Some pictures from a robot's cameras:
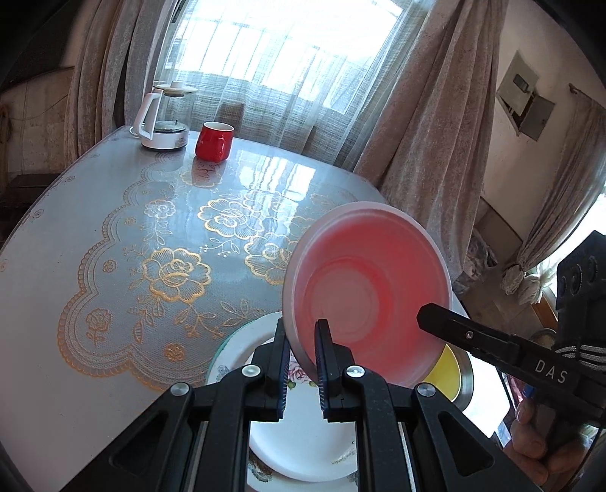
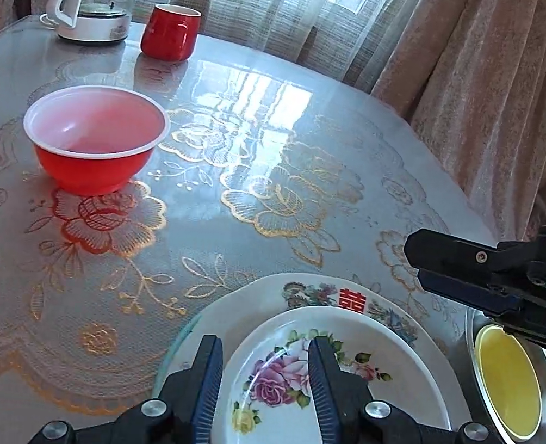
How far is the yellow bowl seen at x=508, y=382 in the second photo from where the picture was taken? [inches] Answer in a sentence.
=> The yellow bowl seen at x=508, y=382 in the second photo lies at roughly 9.9in from the camera.
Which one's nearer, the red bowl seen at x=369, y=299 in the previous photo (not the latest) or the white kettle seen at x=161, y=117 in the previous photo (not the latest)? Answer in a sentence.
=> Between the red bowl seen at x=369, y=299 in the previous photo (not the latest) and the white kettle seen at x=161, y=117 in the previous photo (not the latest), the one closer to the camera is the red bowl.
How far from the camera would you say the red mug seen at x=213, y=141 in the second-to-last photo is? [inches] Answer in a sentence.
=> The image puts the red mug seen at x=213, y=141 in the second-to-last photo at a depth of 18.1in.
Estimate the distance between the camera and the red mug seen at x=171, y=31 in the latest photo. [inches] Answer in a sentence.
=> The camera's distance to the red mug seen at x=171, y=31 in the latest photo comes out to 17.4in.
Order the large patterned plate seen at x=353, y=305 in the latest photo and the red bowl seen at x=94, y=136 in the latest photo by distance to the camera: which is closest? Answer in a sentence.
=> Of the large patterned plate seen at x=353, y=305 in the latest photo and the red bowl seen at x=94, y=136 in the latest photo, the one in front from the camera's view is the large patterned plate.
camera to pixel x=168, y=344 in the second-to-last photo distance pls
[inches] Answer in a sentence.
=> In camera coordinates, pixel x=168, y=344 in the second-to-last photo has a depth of 8.0in.
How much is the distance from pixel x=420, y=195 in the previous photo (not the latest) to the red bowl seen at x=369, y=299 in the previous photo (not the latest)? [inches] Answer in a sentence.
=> The 3D distance between pixel x=420, y=195 in the previous photo (not the latest) and the red bowl seen at x=369, y=299 in the previous photo (not the latest) comes to 39.8in.
